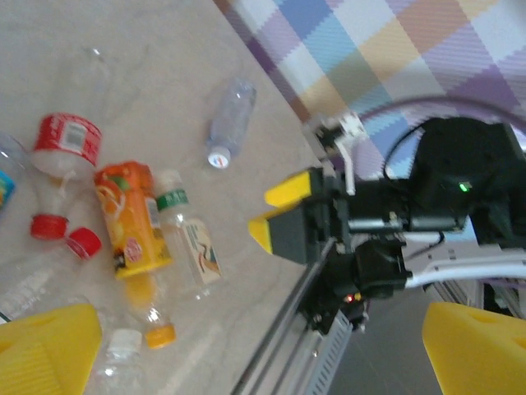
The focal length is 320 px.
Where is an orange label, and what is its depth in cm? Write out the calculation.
Pixel: (125, 184)
Edge pixels: (120, 165), (144, 270)
Size in the image = sqrt((144 - 120)**2 + (270 - 165)**2) = 108 px
True size ~ 11.8 cm
Distance from the camera = focal length * true size / size in the image = 320 * 11.8 / 108 = 35.0 cm
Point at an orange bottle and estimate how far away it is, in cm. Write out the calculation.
Pixel: (143, 261)
Edge pixels: (120, 163), (161, 347)
Size in the image = sqrt((161 - 120)**2 + (347 - 163)**2) = 189 px
True size ~ 20.0 cm
Distance from the camera = focal length * true size / size in the image = 320 * 20.0 / 189 = 33.9 cm
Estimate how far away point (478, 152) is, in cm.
23.0
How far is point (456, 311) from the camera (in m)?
0.081
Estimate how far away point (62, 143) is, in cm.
32.3
